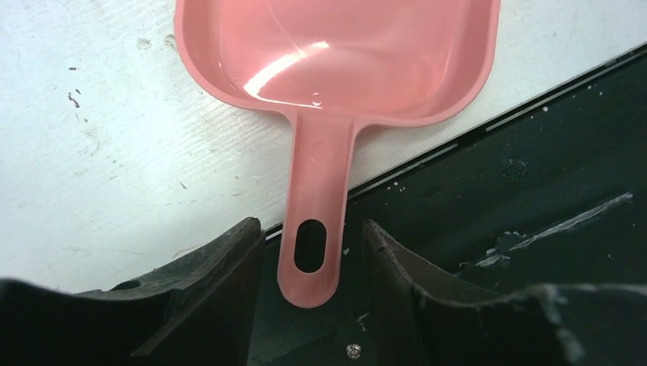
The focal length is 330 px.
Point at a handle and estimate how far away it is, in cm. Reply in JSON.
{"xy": [324, 133], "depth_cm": 14.3}
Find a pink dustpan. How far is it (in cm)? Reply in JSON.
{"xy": [349, 64], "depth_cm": 16.7}
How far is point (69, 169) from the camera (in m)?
0.178
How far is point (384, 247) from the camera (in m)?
0.104
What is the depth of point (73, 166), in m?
0.177
